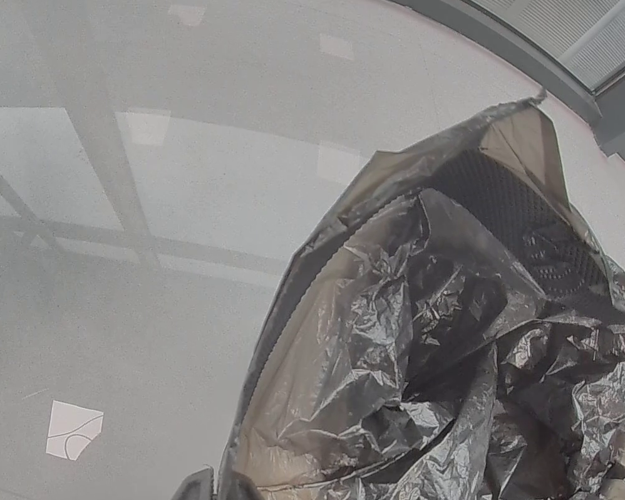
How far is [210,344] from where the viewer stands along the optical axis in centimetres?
30.3

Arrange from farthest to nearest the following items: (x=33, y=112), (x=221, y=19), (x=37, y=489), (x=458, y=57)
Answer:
(x=458, y=57), (x=221, y=19), (x=33, y=112), (x=37, y=489)

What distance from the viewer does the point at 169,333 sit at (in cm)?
29.2

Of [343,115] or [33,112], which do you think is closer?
[33,112]

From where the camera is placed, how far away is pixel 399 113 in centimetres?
50.9

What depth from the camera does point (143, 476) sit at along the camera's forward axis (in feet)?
0.76

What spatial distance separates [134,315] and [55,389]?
4.47 inches

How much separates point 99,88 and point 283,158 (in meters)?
0.26

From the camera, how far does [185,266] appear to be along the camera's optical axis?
1.049ft

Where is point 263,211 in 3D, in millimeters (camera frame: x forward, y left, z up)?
(373, 54, 44)

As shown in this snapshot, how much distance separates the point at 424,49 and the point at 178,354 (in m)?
0.69

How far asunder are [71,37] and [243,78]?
0.27 meters

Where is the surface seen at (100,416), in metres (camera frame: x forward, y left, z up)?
(0.238, 0.197, -0.159)

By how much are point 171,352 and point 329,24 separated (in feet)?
1.92

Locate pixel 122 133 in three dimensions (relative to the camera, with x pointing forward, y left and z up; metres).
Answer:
(0.342, 0.217, 0.151)

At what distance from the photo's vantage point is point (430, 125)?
52.8 cm

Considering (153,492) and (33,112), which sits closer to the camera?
(153,492)

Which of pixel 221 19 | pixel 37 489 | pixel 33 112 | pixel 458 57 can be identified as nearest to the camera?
pixel 37 489

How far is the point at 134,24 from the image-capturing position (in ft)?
1.33

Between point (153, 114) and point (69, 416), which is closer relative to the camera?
point (69, 416)

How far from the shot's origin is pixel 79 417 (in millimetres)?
229

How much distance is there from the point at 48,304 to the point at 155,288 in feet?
0.39

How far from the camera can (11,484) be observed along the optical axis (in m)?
0.17
